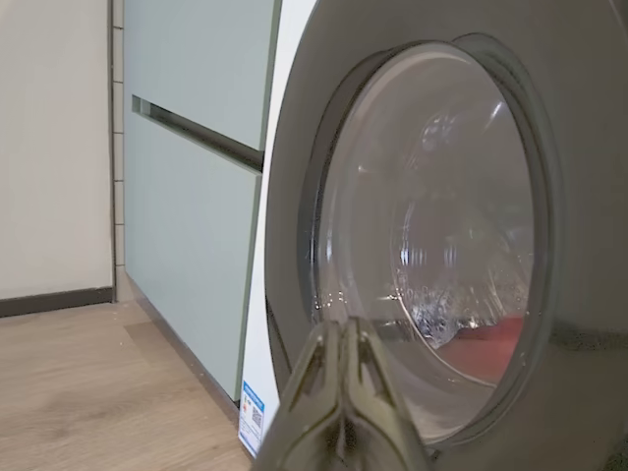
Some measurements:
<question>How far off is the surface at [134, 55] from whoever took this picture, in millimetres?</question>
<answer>Roughly 982 millimetres</answer>
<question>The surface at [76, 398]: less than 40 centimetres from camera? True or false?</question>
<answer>False</answer>
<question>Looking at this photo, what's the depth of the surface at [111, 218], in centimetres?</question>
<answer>Roughly 119.0 centimetres</answer>
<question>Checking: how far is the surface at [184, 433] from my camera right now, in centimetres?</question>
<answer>Roughly 83.6 centimetres</answer>
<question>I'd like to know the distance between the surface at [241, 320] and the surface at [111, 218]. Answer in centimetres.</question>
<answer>Roughly 61.9 centimetres</answer>
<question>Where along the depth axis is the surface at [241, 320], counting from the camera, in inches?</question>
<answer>Roughly 28.8 inches</answer>
